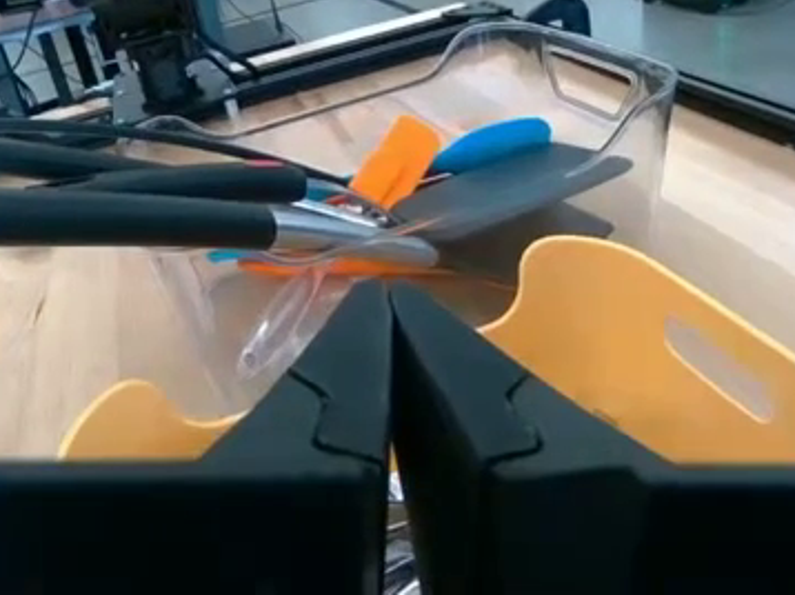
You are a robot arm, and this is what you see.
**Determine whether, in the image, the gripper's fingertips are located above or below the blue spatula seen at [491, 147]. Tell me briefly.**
In the image, the gripper's fingertips are below the blue spatula seen at [491, 147].

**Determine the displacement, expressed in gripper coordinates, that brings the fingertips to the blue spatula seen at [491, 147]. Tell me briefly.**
Go 8.5 cm right, 6.6 cm down and 30.0 cm forward.

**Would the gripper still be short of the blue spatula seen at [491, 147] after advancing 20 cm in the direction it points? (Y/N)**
Y

